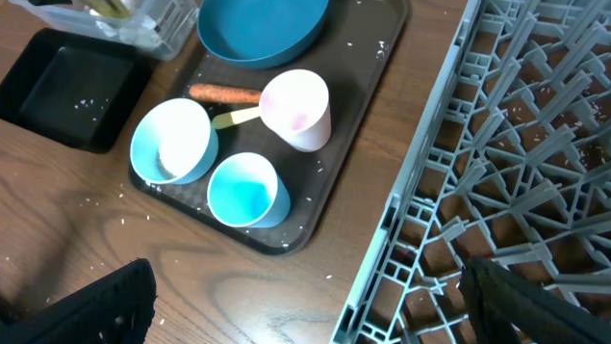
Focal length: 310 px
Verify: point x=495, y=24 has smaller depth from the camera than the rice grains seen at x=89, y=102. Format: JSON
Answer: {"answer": true}
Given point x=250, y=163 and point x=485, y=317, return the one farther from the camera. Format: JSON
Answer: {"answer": "point x=250, y=163"}
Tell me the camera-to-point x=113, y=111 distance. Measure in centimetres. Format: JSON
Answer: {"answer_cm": 46.8}
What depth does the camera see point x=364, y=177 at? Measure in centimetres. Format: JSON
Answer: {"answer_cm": 37.9}
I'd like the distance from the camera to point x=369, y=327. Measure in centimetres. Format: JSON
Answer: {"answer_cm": 31.5}
